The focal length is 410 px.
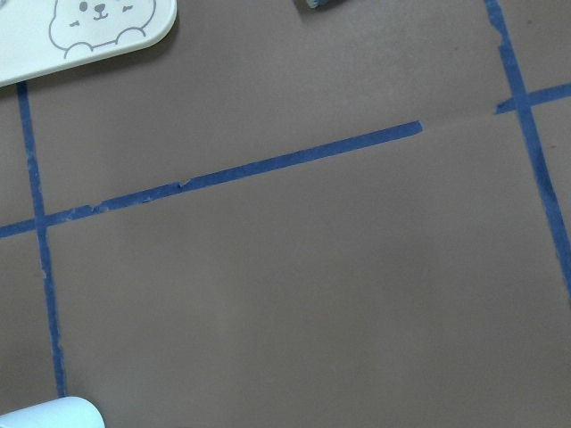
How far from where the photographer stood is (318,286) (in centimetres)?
31.2

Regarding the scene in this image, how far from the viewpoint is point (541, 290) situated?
0.287m

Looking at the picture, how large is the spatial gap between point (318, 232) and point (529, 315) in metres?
0.158

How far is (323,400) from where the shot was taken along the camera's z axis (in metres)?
0.303

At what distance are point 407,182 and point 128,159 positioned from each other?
0.228 metres

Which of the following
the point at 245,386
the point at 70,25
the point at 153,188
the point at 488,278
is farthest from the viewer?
the point at 70,25

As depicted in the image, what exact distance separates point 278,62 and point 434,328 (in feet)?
0.776

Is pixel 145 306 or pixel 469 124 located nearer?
pixel 469 124

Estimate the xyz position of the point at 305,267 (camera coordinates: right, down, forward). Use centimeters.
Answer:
(1.4, 4.2, 31.5)

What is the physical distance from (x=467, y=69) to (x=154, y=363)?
33.1cm

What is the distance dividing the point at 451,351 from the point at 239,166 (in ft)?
0.688

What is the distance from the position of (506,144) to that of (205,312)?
0.258 meters

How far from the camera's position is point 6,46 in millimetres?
376

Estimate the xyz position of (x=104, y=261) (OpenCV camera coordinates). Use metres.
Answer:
(-0.151, 0.041, 0.342)

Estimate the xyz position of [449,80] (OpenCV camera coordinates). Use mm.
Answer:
(122, -99, 310)

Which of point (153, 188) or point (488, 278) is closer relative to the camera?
point (488, 278)

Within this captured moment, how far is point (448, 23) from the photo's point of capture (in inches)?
12.40

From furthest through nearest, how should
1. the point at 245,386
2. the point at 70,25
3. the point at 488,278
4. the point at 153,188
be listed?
the point at 70,25 → the point at 153,188 → the point at 245,386 → the point at 488,278

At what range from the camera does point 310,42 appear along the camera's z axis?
33.1 cm

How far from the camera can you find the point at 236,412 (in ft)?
1.025

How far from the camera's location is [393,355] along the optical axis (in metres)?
0.298

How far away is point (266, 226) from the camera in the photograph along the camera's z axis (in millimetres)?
322
